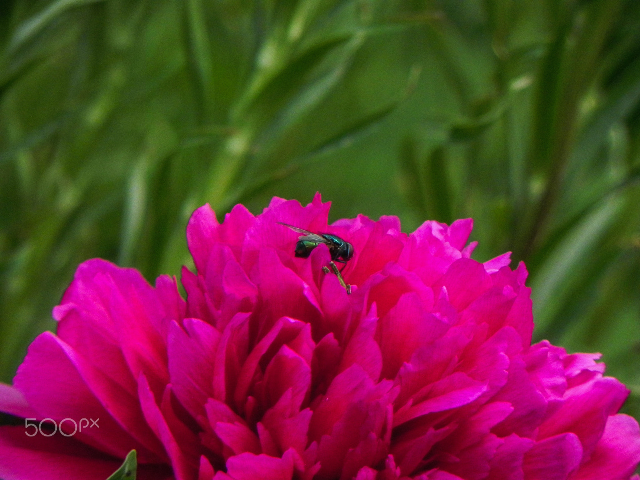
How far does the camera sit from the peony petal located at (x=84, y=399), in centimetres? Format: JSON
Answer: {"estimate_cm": 14.6}
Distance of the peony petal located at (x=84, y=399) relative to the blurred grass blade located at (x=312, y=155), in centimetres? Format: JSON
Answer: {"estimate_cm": 10.9}
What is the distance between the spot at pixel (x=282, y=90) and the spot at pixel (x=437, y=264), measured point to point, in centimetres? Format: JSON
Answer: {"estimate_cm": 12.3}
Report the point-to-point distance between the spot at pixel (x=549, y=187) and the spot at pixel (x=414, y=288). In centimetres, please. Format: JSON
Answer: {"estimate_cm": 14.7}
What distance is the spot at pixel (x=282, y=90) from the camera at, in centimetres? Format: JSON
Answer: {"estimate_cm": 26.2}
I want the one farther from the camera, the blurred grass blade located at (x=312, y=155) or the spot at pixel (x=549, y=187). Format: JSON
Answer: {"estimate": "spot at pixel (x=549, y=187)"}
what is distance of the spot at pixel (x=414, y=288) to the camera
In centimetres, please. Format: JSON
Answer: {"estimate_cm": 14.6}
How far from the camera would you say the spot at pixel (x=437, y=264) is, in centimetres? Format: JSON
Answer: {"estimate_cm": 15.1}
